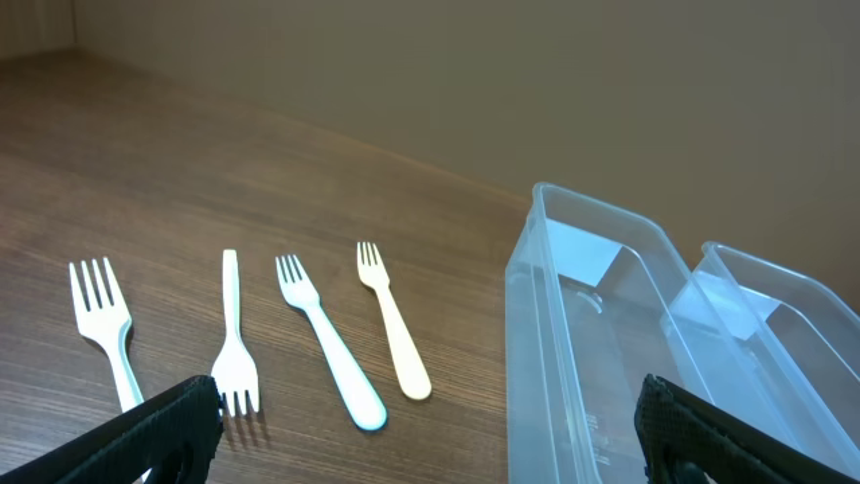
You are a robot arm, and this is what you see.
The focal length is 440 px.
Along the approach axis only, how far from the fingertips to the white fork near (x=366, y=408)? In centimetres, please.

12.8 cm

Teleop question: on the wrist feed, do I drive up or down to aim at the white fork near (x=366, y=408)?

down

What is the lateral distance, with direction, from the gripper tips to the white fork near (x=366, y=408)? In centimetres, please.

left 4.1 cm

